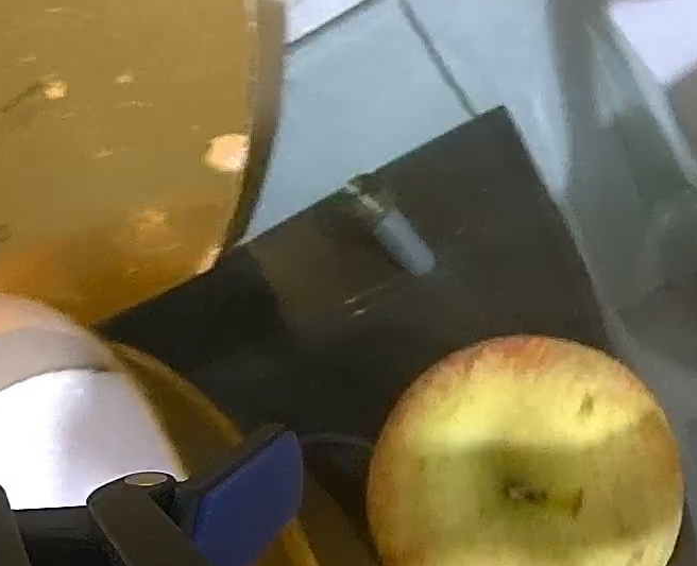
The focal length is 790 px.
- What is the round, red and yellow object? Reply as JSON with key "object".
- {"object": "apple"}
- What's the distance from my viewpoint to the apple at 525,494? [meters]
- 0.16 m
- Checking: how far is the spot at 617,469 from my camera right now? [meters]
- 0.16 m
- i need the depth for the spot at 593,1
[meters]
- 0.38 m
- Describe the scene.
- A red and yellow apple sits at the lower right, near a dark, glossy flat panel with a straight edge. An amber, shiny surface with a rounded edge fills the upper left, and a rounded white object is at the lower left. Part of a black and blue gripper shows at the bottom.
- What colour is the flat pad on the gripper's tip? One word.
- Blue
